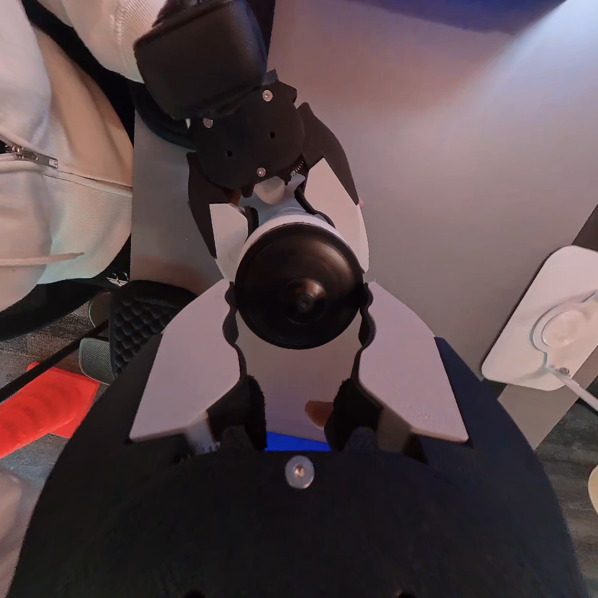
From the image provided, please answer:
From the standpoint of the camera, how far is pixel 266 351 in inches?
15.05

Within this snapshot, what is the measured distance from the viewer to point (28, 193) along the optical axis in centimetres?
20.0

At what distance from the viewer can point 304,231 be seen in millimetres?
119

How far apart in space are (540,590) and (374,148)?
336 millimetres

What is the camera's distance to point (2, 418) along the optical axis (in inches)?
35.64

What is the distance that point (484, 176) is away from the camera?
305 millimetres

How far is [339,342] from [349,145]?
260mm

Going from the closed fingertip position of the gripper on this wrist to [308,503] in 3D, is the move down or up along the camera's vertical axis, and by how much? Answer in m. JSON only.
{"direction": "down", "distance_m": 0.046}

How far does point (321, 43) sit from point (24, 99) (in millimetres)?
259

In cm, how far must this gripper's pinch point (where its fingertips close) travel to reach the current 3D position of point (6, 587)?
28.9

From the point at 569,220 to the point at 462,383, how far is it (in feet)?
1.376

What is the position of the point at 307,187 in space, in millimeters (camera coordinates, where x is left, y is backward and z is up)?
(-6, -177, 78)

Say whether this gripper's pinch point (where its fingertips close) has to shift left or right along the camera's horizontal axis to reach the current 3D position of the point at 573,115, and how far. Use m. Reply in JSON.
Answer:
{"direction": "right", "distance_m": 0.314}

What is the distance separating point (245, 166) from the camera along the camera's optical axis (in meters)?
0.168

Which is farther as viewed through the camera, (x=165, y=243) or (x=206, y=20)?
(x=165, y=243)

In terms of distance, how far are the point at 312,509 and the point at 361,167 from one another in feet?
1.064

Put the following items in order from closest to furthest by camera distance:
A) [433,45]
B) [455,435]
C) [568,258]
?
1. [455,435]
2. [433,45]
3. [568,258]

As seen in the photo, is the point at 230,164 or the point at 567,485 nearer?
the point at 230,164

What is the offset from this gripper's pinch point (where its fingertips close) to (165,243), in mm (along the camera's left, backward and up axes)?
(167, -172, 62)

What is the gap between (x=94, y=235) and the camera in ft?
0.973

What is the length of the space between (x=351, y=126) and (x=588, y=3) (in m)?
0.254

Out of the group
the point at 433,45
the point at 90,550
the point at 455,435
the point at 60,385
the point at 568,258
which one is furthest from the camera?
the point at 60,385

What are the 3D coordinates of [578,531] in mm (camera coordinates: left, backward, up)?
(-2095, -1878, -1741)

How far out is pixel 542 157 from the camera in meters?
0.300

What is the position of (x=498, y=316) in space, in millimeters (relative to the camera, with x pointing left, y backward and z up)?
(-301, -379, -27)

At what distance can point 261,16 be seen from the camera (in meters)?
0.233

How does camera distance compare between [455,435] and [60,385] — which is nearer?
[455,435]
